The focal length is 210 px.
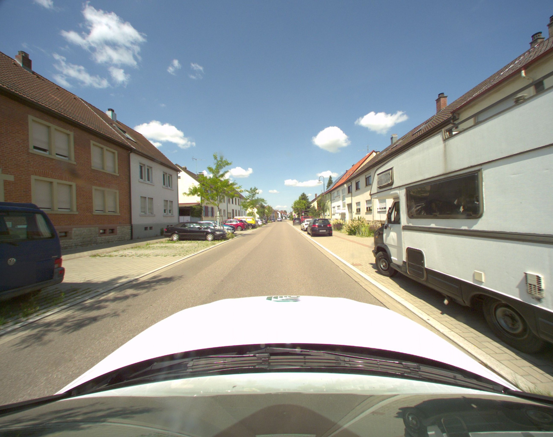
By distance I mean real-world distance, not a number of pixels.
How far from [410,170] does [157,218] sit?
21.8 metres

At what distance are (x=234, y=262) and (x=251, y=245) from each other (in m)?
4.76

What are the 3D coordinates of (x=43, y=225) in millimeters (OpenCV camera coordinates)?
(-4786, 158, 4180)

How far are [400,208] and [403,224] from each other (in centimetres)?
32

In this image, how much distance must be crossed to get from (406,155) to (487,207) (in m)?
1.79

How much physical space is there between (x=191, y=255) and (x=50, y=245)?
18.1 ft

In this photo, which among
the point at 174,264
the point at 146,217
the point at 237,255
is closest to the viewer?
the point at 174,264

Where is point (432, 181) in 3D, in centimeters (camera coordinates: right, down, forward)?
(230, -54, 313)

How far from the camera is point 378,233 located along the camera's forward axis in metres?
5.47

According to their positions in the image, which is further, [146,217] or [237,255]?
[146,217]

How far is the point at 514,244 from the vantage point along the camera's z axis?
209cm

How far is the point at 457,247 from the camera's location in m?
2.80

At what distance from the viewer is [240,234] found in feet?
71.1

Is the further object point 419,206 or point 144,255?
point 144,255

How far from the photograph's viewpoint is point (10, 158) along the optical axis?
9271 mm

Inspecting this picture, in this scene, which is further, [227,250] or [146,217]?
[146,217]

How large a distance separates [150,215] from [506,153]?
22.1 meters

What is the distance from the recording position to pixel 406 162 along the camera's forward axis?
3.84 metres

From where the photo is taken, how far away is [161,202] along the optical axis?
826 inches

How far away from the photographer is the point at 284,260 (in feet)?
24.5

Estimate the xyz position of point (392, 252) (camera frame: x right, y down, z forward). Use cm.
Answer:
(259, 80, 480)

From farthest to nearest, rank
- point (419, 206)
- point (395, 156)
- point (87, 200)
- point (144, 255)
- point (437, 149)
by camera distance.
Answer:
1. point (87, 200)
2. point (144, 255)
3. point (395, 156)
4. point (419, 206)
5. point (437, 149)

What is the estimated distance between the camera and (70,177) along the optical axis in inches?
467
